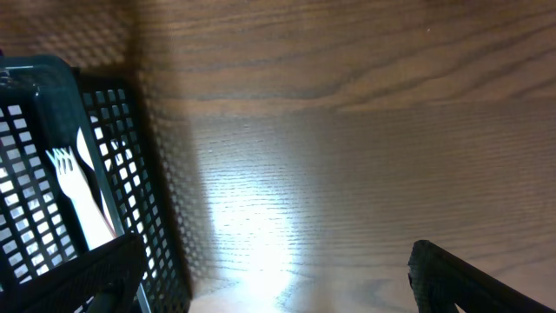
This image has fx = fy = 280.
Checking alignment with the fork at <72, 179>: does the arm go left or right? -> The answer is left.
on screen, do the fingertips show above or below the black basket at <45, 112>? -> The fingertips appear below the black basket at <45, 112> in the shot.
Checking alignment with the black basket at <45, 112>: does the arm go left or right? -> The answer is left.
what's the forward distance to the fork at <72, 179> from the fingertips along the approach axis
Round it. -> The fork at <72, 179>: 16 cm.
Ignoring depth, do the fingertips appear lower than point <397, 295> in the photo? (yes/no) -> No.
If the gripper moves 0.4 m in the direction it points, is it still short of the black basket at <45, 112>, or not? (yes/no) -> No
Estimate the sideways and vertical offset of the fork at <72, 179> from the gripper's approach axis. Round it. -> Go 20 cm to the left and 6 cm down.
